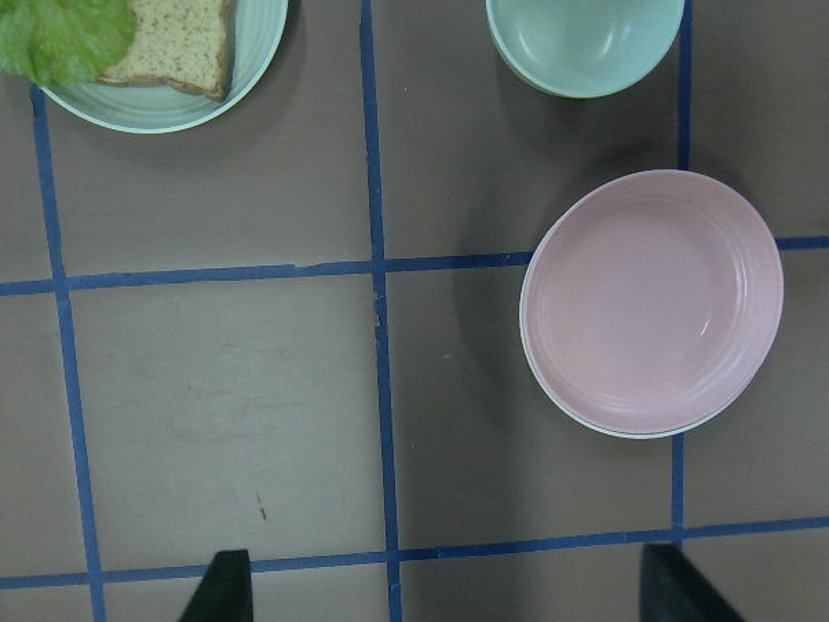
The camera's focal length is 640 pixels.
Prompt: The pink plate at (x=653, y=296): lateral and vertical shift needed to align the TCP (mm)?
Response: Right by 193mm, then up by 46mm.

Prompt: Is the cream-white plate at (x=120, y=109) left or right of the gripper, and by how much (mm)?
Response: Left by 213mm.

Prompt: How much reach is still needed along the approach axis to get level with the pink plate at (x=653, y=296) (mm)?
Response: Around 358mm.

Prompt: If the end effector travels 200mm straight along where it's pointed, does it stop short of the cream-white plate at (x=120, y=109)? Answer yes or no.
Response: Yes.

